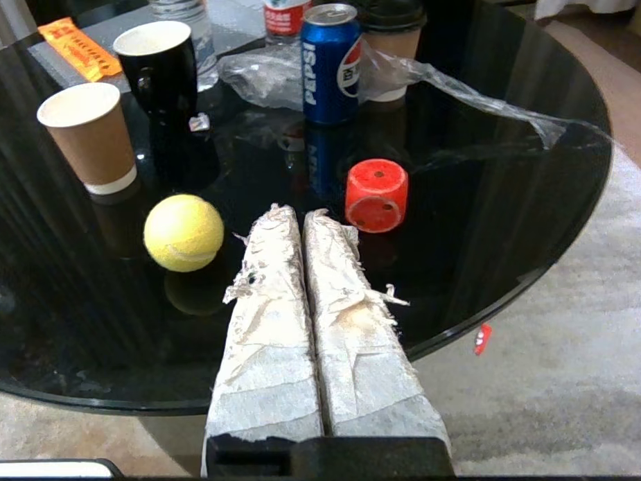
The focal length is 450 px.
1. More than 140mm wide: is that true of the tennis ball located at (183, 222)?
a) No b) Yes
a
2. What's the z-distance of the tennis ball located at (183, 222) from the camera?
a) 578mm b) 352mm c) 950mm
b
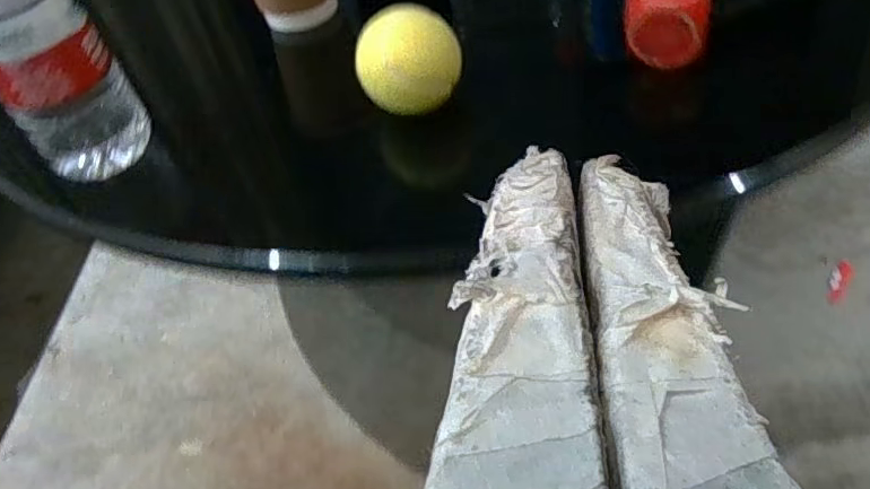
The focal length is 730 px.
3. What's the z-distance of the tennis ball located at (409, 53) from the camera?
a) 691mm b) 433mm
b
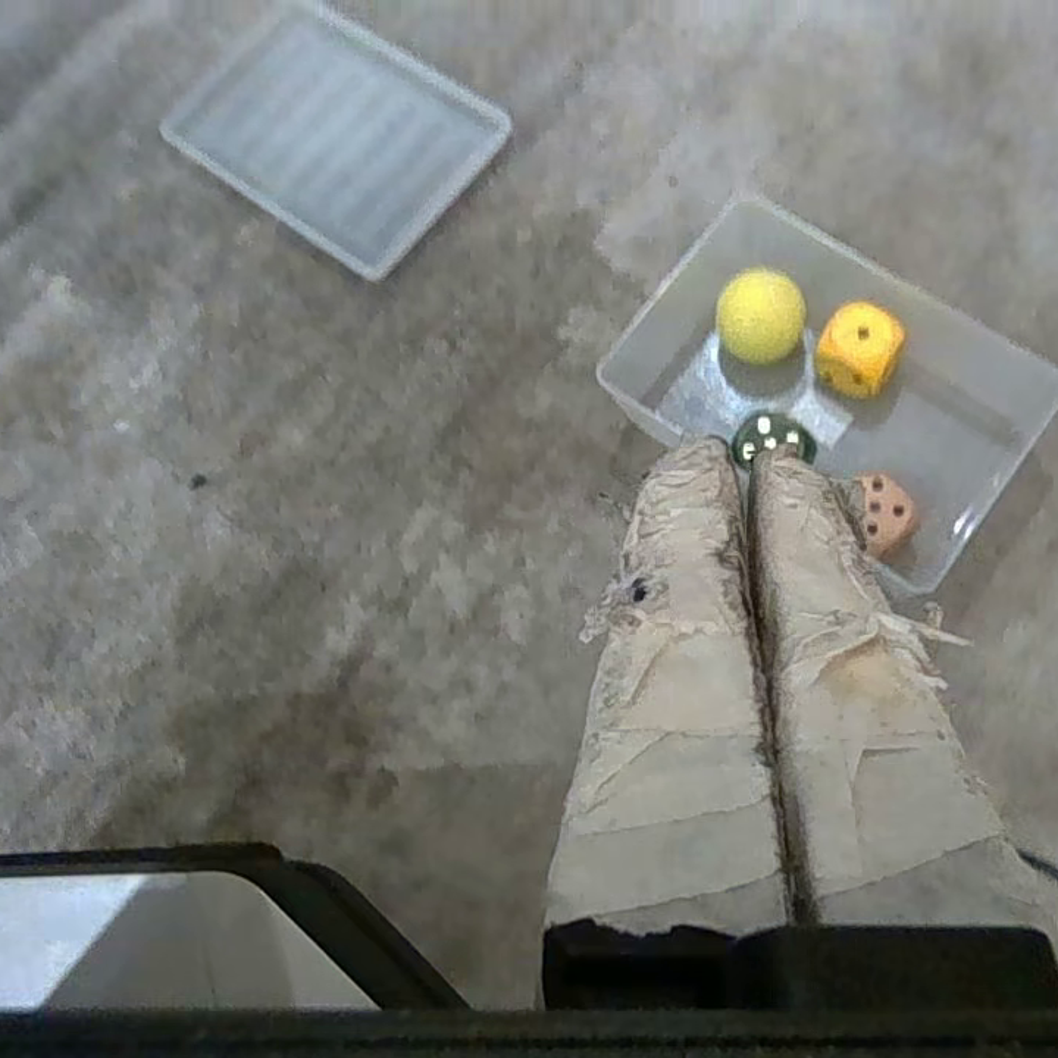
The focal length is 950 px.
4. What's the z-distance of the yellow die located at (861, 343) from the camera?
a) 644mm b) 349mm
a
